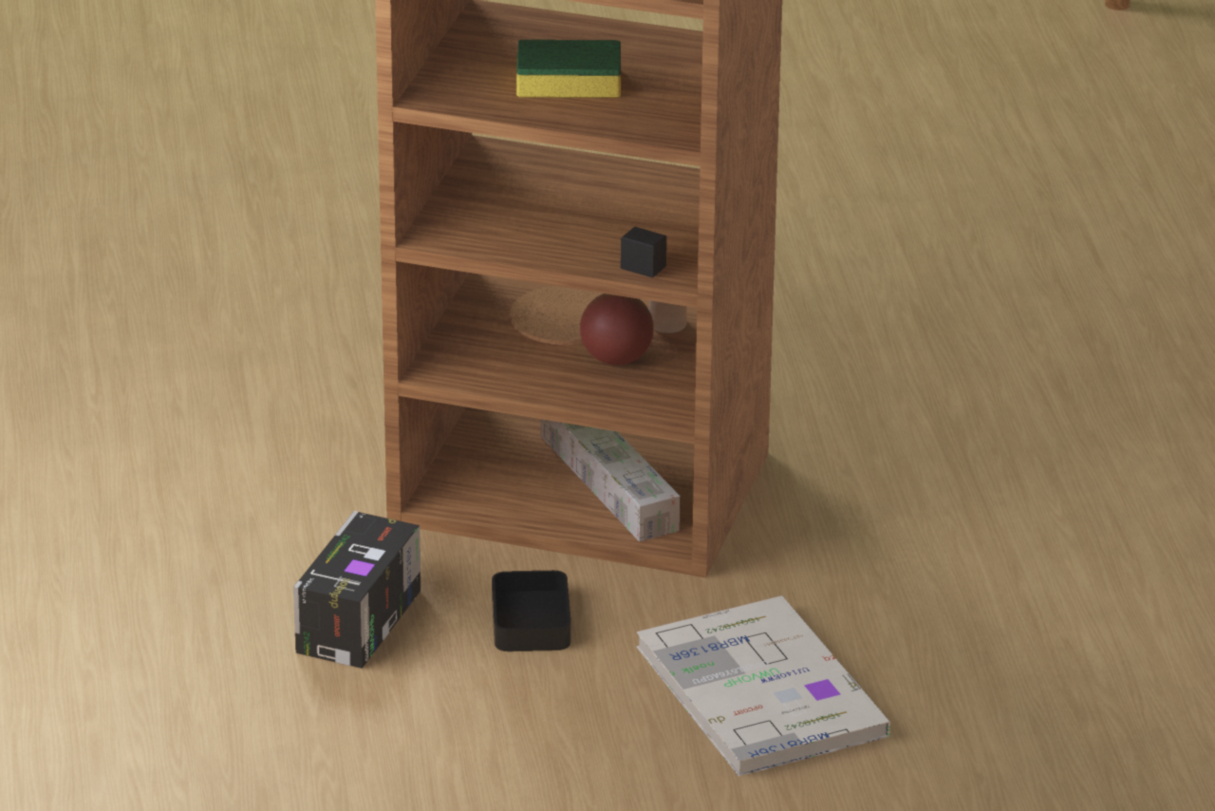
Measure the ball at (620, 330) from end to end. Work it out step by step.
Actual size ~ 6.5 cm
Edges: (580, 324), (652, 335)
Apparent size = sqrt((652 - 580)**2 + (335 - 324)**2) = 73 px
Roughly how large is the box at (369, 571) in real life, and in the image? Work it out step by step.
Actual size ~ 15.1 cm
Edges: (306, 655), (407, 522)
Apparent size = sqrt((407 - 306)**2 + (655 - 522)**2) = 167 px
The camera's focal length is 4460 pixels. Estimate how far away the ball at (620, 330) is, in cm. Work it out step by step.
Distance from the camera = focal length * actual size / apparent size = 4460 * 6.5 / 73 = 397.1 cm
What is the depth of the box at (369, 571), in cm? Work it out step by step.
Distance from the camera = focal length * actual size / apparent size = 4460 * 15.1 / 167 = 403.3 cm
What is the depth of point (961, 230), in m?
4.548
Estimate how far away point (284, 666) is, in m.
3.881
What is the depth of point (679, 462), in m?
4.143
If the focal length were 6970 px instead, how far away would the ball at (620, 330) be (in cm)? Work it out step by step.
Distance from the camera = focal length * actual size / apparent size = 6970 * 6.5 / 73 = 620.6 cm
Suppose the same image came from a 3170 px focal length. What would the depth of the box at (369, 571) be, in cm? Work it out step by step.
Distance from the camera = focal length * actual size / apparent size = 3170 * 15.1 / 167 = 286.6 cm
